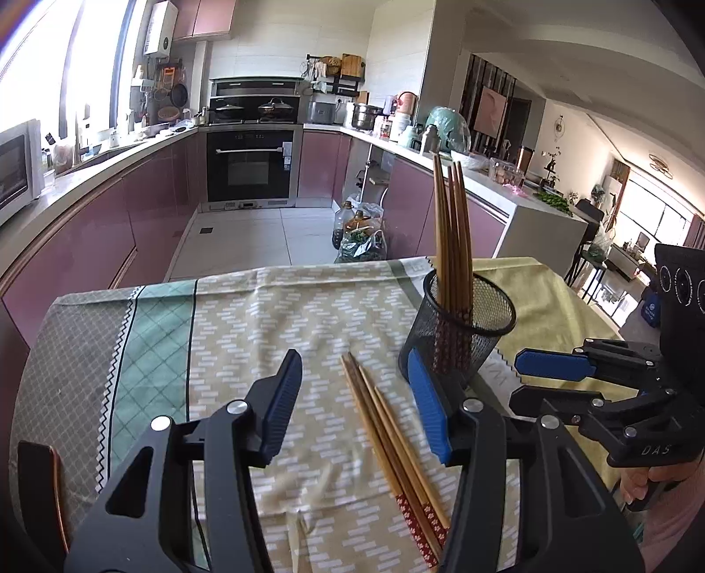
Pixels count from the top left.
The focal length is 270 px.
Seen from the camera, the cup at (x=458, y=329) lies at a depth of 195 mm.
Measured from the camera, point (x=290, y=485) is 156 mm away.
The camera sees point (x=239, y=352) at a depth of 247 mm.
